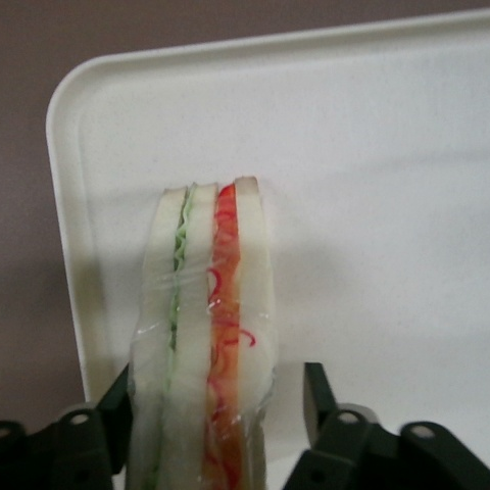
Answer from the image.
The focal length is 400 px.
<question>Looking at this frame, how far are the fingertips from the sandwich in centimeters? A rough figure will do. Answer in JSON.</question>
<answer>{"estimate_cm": 3}</answer>
